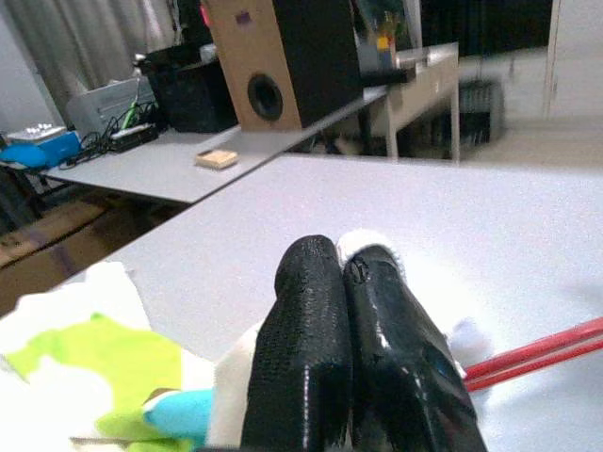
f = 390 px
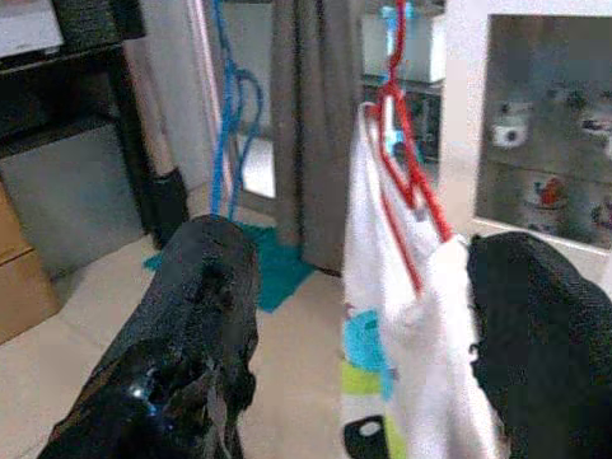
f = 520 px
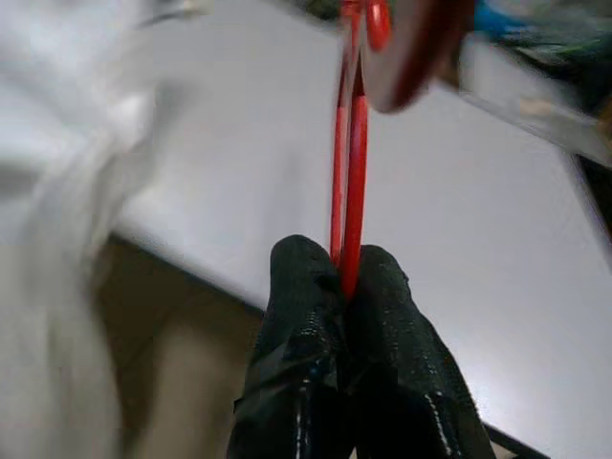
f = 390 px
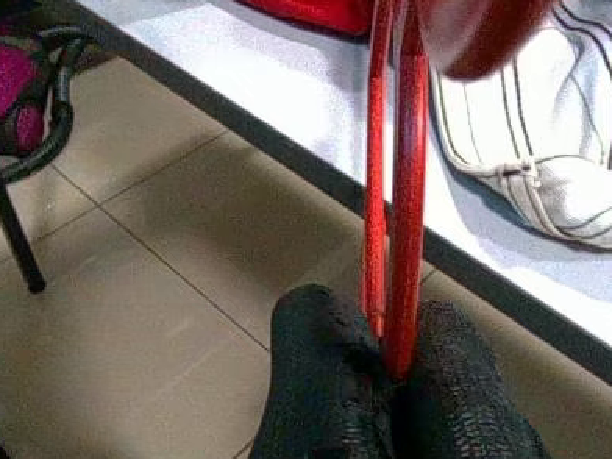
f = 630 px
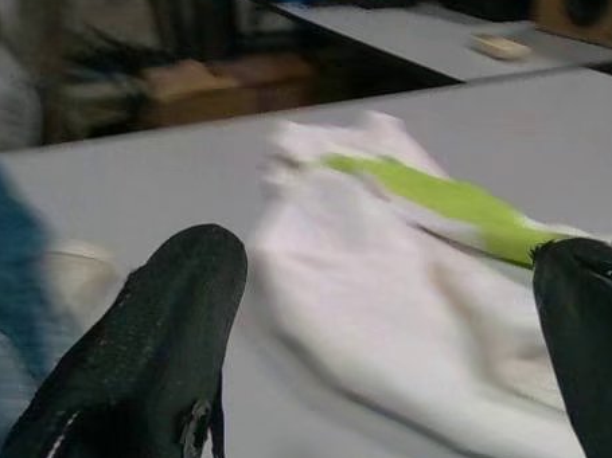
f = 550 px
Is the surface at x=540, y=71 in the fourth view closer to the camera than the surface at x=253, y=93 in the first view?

yes

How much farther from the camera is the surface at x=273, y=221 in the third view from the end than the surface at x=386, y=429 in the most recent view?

5.7cm

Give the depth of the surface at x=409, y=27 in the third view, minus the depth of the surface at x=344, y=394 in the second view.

-49.7cm

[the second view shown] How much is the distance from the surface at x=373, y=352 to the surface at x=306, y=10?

82.8cm

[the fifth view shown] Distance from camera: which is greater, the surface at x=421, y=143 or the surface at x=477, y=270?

the surface at x=421, y=143

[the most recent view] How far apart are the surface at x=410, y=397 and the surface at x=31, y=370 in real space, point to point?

18.0cm

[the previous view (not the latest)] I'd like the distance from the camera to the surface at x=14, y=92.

114.8cm

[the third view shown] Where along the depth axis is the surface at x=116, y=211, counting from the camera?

27.8cm

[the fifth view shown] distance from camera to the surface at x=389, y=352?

28.1cm

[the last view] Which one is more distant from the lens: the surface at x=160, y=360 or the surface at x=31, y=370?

the surface at x=31, y=370

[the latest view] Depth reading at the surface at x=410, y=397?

26.9cm

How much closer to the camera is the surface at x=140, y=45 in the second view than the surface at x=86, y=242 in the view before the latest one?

66.0cm

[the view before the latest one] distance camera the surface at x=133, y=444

87.2cm

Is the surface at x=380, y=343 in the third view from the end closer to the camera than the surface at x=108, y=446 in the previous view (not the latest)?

yes

